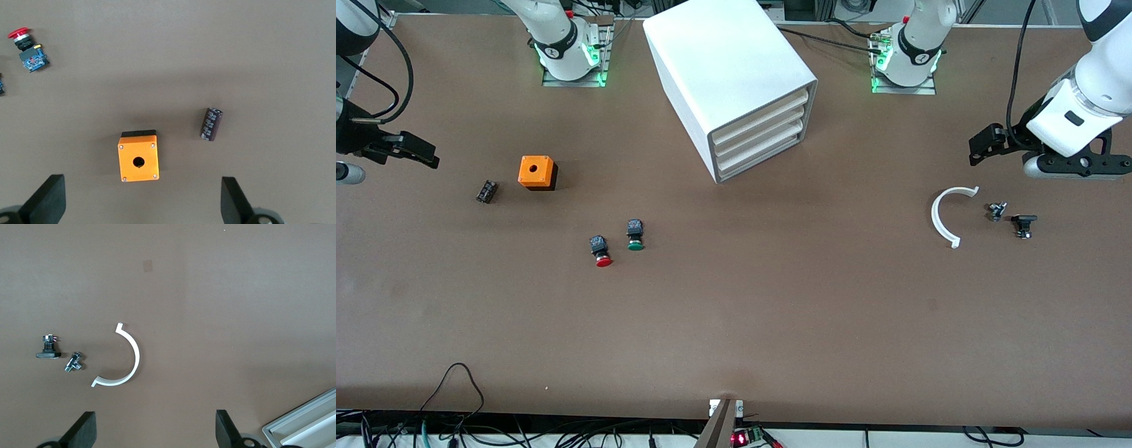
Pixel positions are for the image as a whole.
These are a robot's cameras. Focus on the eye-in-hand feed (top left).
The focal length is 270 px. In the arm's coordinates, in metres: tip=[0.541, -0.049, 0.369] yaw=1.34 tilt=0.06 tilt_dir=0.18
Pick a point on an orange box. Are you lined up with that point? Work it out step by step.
Orange box: pixel (139, 157)
Where the gripper would land: (151, 84)
Error right in the image ≈ -0.026 m
Error up in the image ≈ -0.134 m
Image right, in the arm's axes = (cos(yaw), sin(yaw)) = (cos(1.34), sin(1.34)) = (0.229, 0.973)
Image up, in the arm's axes = (-sin(yaw), cos(yaw)) = (-0.973, 0.229)
Move = error right · image right + error up · image up = -0.026 · (0.229, 0.973) + (-0.134) · (-0.973, 0.229) = (0.124, -0.056) m
New position = tip + move = (0.541, -0.049) + (0.124, -0.056) = (0.665, -0.105) m
Length of the move = √(0.124² + (-0.056)²) = 0.136 m
Lined up (within 0.02 m)? 0.136 ≥ 0.02, so no
